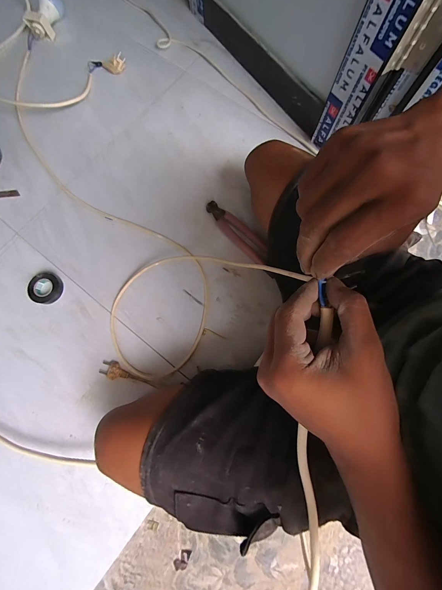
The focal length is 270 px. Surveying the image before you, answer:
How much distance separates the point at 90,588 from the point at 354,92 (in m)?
0.993

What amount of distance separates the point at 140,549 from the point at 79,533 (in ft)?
0.636

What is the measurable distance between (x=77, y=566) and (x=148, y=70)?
1.121 meters

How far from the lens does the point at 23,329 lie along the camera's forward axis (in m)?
0.569

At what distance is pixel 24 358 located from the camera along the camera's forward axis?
558mm

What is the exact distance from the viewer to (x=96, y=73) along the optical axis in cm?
69.8

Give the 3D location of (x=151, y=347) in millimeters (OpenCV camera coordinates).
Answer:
(-143, 106, 558)

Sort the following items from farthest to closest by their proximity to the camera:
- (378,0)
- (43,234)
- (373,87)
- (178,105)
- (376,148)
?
(178,105) → (43,234) → (373,87) → (378,0) → (376,148)

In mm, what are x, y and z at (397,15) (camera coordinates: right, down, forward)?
(252, -398, 352)

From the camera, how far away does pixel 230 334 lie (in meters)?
0.562

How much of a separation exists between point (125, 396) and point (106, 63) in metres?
0.853

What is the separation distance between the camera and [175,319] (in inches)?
22.32

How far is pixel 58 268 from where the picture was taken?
0.591 meters

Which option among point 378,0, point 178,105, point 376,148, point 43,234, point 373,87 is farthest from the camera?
point 178,105

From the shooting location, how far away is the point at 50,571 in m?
0.500

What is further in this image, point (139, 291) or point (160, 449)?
point (139, 291)

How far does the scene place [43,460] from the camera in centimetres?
51.9

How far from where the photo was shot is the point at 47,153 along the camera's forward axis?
25.68 inches

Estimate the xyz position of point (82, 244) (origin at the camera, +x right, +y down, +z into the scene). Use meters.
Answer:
(-0.313, -0.116, 0.599)

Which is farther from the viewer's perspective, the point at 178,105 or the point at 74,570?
the point at 178,105

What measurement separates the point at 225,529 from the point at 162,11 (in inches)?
47.81

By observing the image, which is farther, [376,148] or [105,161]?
[105,161]

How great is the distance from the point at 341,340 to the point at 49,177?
75.2cm
